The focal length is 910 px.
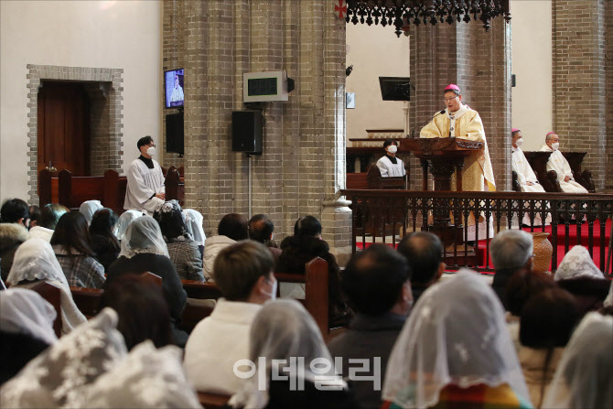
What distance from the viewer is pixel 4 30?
1678cm

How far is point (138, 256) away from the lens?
20.1 ft

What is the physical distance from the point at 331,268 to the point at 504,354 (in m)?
4.16

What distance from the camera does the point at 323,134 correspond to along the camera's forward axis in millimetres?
11500

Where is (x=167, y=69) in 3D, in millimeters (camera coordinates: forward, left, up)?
(18359, 2796, 2731)

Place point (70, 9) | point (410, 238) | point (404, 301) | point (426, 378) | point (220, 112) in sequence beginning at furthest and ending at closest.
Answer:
point (70, 9) → point (220, 112) → point (410, 238) → point (404, 301) → point (426, 378)

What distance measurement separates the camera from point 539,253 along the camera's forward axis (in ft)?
31.2

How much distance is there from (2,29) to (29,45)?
0.56 meters

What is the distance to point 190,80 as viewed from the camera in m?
11.4

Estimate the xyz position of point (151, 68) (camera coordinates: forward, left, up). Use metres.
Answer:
(18.59, 3.17, 2.78)

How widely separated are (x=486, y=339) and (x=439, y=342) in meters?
0.14

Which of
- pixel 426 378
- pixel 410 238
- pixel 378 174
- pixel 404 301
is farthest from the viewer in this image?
pixel 378 174

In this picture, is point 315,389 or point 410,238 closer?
point 315,389

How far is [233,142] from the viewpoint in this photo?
11391 millimetres

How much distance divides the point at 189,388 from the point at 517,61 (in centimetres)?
1804

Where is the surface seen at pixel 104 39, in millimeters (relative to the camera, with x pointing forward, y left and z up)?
(17938, 3975, 3245)

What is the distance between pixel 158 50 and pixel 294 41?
772 centimetres

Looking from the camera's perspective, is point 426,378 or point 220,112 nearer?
point 426,378

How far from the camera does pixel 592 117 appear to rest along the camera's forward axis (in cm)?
1827

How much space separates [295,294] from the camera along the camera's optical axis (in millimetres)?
6918

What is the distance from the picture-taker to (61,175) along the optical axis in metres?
14.5

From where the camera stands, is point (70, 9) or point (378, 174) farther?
point (70, 9)

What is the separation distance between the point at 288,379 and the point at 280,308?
0.76 feet
